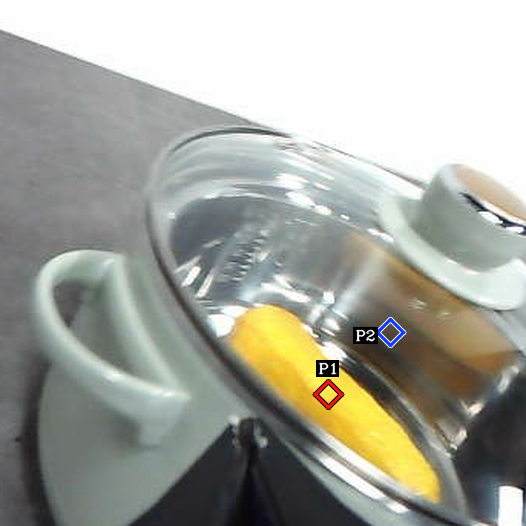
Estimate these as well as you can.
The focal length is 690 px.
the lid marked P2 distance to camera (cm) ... 39.9
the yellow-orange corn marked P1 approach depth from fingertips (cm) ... 17.2
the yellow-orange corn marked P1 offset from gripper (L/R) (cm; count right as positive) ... 3.8
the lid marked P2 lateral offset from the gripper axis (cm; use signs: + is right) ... 8.2
